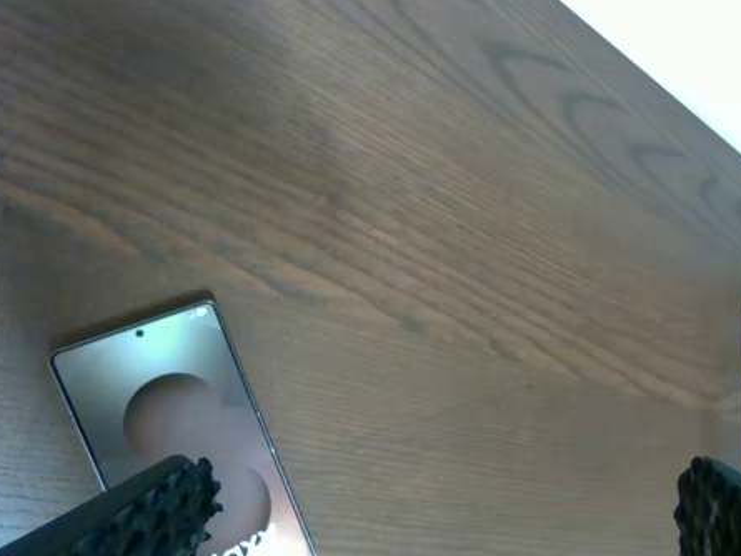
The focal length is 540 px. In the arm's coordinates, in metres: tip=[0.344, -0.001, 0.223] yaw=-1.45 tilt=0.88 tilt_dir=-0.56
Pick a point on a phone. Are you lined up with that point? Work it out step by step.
Phone: at (152, 380)
Spot straight below the gripper: (171, 428)
Error right in the image: about -0.010 m
Error up in the image: about 0.023 m
Image right, in the arm's axes = (cos(yaw), sin(yaw)) = (cos(-1.45), sin(-1.45)) = (0.121, -0.993)
Image up, in the arm's axes = (-sin(yaw), cos(yaw)) = (0.993, 0.121)
Move = error right * image right + error up * image up = -0.010 * (0.121, -0.993) + 0.023 * (0.993, 0.121) = (0.022, 0.013) m
New position = tip + move = (0.344, -0.001) + (0.022, 0.013) = (0.366, 0.012) m
Length of the move = sqrt(0.022^2 + 0.013^2) = 0.026 m
Lined up (within 0.02 m)? 0.026 >= 0.02, so no
